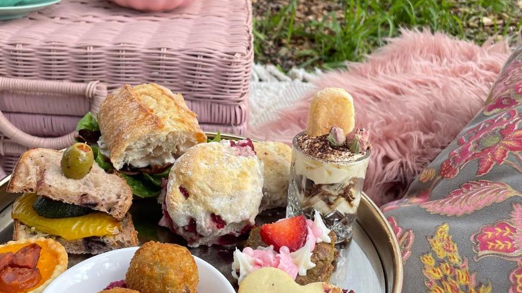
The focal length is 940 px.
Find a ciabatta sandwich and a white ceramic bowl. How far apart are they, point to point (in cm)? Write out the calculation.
Ciabatta sandwich: pixel (70, 204), depth ≈ 68.7 cm
White ceramic bowl: pixel (116, 271), depth ≈ 65.9 cm
Gap across the image ≈ 5.8 cm
Depth gap = 68.7 − 65.9 = 2.8 cm
Distance = √(gap across the image² + depth gap²) = √(5.8² + 2.8²) = 6.4 cm
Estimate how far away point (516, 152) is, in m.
0.793
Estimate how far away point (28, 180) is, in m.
0.688
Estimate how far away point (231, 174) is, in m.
0.693
